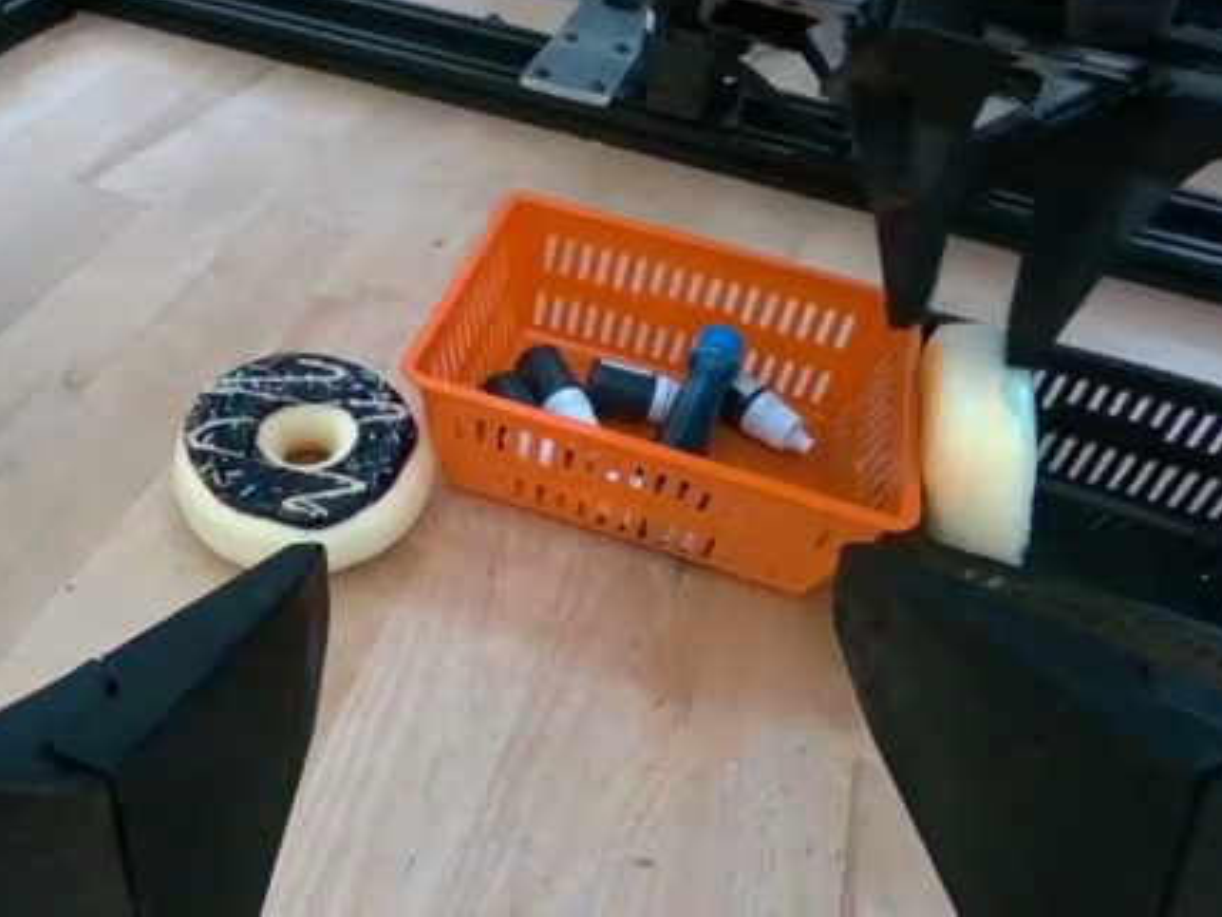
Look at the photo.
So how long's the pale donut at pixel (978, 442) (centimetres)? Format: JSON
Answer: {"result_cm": 6.7}
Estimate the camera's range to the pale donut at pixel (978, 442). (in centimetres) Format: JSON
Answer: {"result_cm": 25.5}
